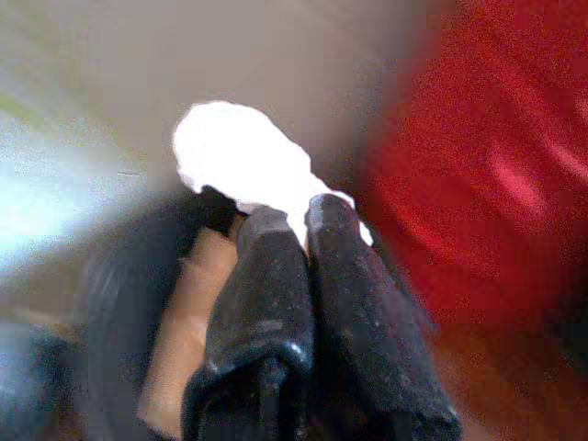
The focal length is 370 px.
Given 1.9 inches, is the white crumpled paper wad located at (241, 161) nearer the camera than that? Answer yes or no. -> no
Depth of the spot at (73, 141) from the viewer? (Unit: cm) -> 26.6 centimeters
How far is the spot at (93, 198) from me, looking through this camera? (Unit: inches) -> 12.8 inches
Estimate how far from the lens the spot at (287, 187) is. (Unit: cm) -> 9.4 centimeters
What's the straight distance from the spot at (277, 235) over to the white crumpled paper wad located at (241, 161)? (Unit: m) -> 0.032 meters
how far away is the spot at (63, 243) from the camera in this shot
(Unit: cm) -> 36.2 centimeters
